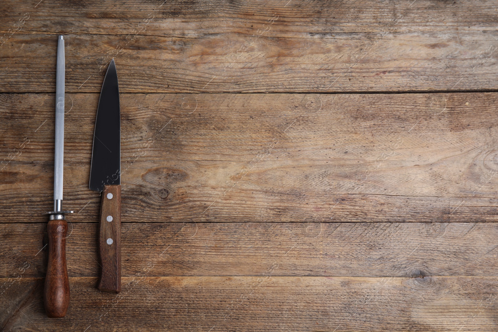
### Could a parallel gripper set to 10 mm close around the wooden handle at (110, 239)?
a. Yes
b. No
b

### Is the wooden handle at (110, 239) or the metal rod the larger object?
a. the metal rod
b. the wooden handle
a

